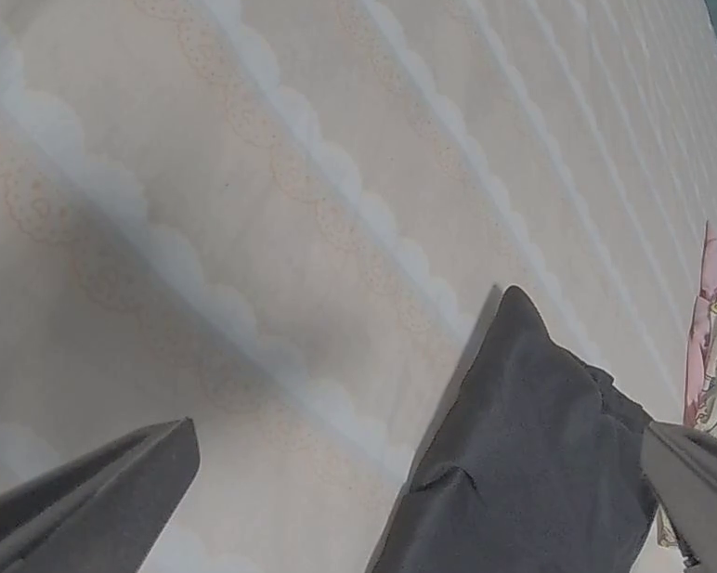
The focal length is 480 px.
The camera's distance to the spot at pixel (x=331, y=49) comes out to 190 mm.
The estimated distance from the spot at pixel (x=110, y=14) to the spot at pixel (x=523, y=23) is 268 mm.
In this image, the depth of the spot at pixel (x=131, y=46) is roughly 139 mm.
In the depth comparison of the spot at pixel (x=110, y=14) and the spot at pixel (x=362, y=380), the closer one is the spot at pixel (x=110, y=14).
The spot at pixel (x=523, y=23) has a depth from the camera of 289 mm.
Comparing the spot at pixel (x=590, y=417) with the spot at pixel (x=659, y=48), the nearer to the camera is the spot at pixel (x=590, y=417).
